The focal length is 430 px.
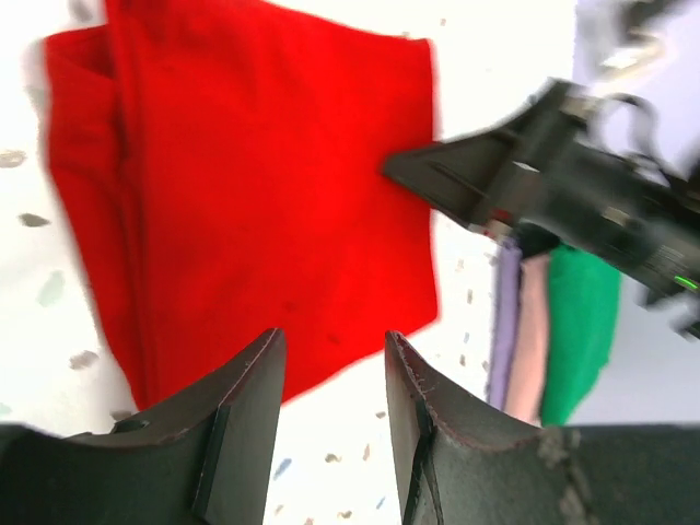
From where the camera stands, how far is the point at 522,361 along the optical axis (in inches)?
19.62

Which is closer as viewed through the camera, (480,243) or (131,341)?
(131,341)

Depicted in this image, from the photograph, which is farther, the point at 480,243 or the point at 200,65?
the point at 480,243

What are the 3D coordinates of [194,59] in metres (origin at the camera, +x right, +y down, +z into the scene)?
(-0.073, -0.093, 0.190)

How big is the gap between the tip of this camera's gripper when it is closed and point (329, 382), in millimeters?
171

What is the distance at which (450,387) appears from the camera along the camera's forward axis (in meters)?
0.092

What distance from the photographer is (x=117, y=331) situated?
0.189 meters

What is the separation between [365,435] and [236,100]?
272mm

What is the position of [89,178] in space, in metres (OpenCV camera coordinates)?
(-0.109, -0.036, 0.172)

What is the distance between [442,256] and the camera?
1.321 ft

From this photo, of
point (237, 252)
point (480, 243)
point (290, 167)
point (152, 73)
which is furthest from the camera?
point (480, 243)

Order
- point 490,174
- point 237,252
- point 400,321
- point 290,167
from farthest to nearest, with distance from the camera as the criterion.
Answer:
point 400,321, point 490,174, point 290,167, point 237,252

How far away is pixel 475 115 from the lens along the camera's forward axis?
410 millimetres

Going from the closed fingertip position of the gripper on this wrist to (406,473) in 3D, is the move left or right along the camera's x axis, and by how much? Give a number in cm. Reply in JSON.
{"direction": "right", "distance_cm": 1.8}

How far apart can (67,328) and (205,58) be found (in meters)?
0.133

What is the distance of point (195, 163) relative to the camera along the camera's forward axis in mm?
195

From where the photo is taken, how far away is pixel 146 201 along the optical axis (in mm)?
182

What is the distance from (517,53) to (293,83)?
0.337 metres

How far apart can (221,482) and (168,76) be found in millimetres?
172

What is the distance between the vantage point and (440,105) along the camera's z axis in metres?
0.362

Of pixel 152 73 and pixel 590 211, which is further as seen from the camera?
pixel 590 211

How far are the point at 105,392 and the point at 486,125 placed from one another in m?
0.394

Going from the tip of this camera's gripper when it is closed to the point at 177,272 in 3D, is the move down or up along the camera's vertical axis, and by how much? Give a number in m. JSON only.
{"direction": "up", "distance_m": 0.021}

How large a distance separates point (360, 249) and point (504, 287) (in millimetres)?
273

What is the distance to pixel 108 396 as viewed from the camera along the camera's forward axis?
194 mm

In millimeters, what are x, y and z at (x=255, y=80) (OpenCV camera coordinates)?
(-51, -93, 212)

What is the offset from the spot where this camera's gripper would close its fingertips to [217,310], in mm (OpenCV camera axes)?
(-61, -3, 63)
